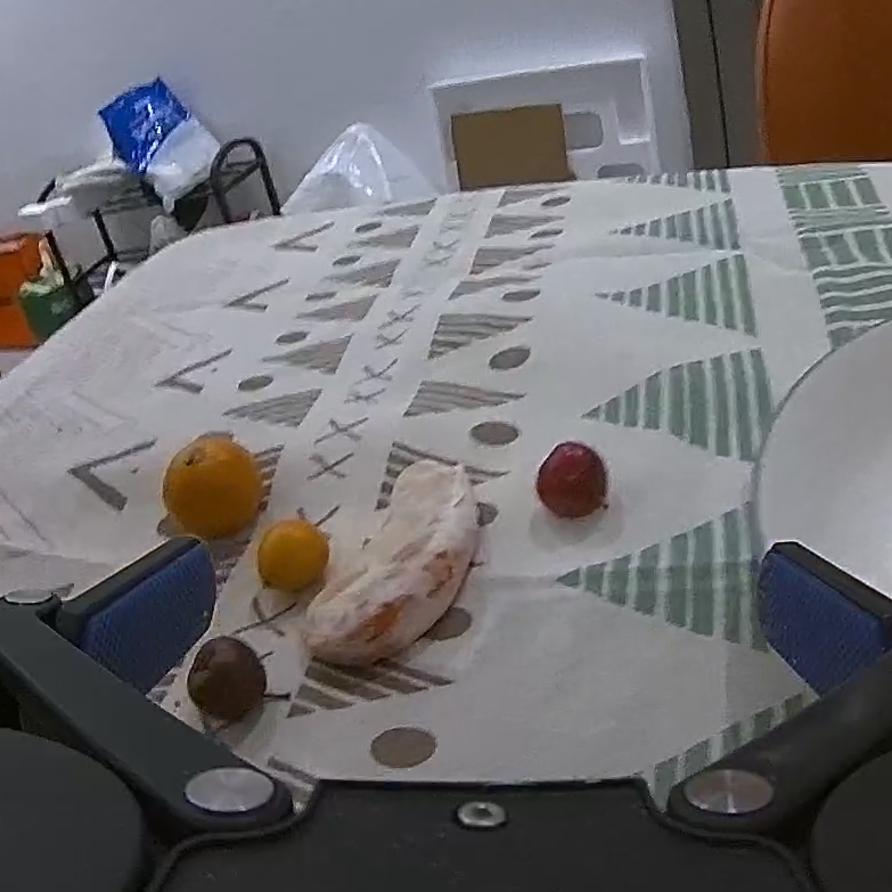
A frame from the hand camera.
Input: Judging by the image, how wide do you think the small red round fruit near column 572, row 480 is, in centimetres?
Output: 2.4
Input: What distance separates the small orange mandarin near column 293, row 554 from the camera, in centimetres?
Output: 27.4
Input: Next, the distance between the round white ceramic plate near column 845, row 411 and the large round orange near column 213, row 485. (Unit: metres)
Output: 0.223
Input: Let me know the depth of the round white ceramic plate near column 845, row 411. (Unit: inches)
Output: 10.0
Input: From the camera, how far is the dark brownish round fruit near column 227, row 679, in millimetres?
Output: 226
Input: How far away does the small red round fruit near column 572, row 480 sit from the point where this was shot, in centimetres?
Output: 27.6
